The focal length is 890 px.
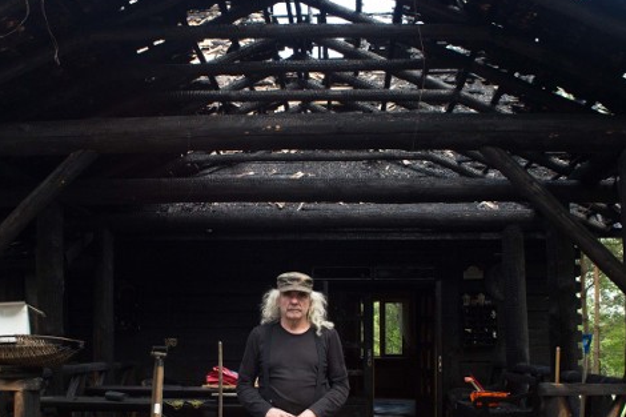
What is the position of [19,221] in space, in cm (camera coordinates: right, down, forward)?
(-226, 10, 671)

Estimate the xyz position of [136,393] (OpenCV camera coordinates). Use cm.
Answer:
(-187, 196, 920)

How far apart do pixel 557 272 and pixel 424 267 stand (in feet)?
8.26

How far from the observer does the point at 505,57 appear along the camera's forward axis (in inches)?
288

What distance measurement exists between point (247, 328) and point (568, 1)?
7.34 m

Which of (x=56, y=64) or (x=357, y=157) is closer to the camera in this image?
(x=56, y=64)

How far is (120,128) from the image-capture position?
22.3 ft

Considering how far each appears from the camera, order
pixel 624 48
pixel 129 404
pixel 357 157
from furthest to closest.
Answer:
pixel 357 157 > pixel 129 404 > pixel 624 48

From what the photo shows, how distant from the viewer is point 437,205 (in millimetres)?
10993

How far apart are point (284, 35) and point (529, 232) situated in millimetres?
5618

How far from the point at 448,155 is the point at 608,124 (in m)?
4.91

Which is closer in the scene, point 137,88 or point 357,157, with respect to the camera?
point 137,88

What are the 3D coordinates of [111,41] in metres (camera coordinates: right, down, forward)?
(-1.57, -1.29, 6.87)

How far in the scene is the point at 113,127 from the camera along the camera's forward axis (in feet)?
22.3

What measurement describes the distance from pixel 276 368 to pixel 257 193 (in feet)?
14.0

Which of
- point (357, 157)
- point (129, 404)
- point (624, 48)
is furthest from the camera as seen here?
point (357, 157)

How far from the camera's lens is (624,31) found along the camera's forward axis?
6040 millimetres

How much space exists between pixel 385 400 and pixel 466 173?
27.2 ft

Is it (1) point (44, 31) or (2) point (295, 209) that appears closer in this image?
(1) point (44, 31)

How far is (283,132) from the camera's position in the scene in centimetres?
682

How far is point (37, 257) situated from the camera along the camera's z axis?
9.27m

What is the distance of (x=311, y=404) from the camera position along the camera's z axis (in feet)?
15.3

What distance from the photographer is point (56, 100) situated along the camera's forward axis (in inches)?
300
